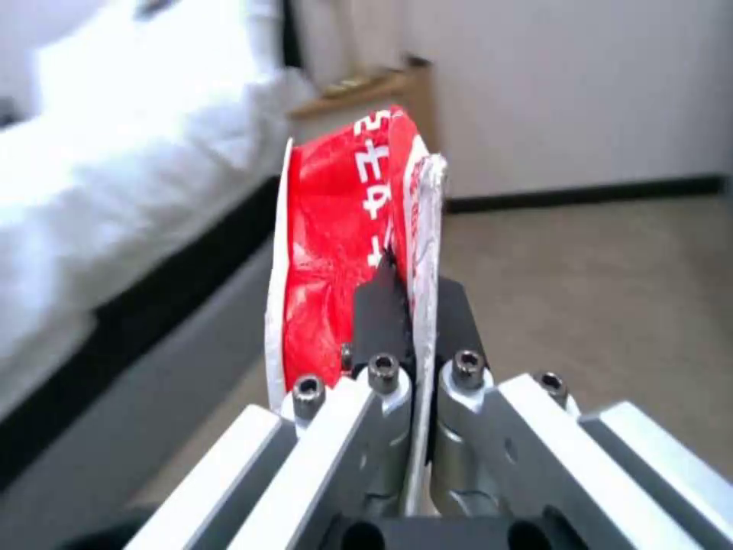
Does the surface at 678,115 appear deeper in the image than the surface at 17,293? (yes/no)
yes
Give me the depth of the surface at 599,205. No need to be exact.
1218mm
I need the actual distance from the surface at 599,205 to the surface at 474,240, not the on-screen one. No need to be exact.
413mm
Estimate the real-world distance between the surface at 463,107 and the surface at 678,115. No need to be exact.
618mm
Estimate depth: the surface at 613,182. No need to be exact.
1193mm
what depth is the surface at 474,240 at
No need to be exact.
1269mm
